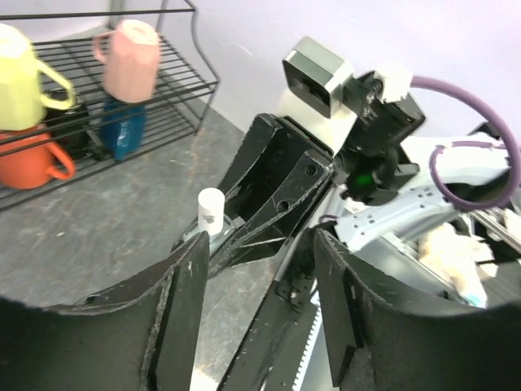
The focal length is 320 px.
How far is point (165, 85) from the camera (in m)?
0.83
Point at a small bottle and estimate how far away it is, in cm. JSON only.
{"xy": [212, 220], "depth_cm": 19.6}
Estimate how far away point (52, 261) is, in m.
0.49
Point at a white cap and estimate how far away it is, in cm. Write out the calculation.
Location: (210, 199)
Opposite edges: (199, 211), (223, 211)
Span in pixels = 223 - 199 = 24 px
Physical span: about 1.5 cm
Depth = focal length * physical span / span in pixels = 320 * 1.5 / 24 = 20.0 cm
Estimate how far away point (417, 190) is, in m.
0.54
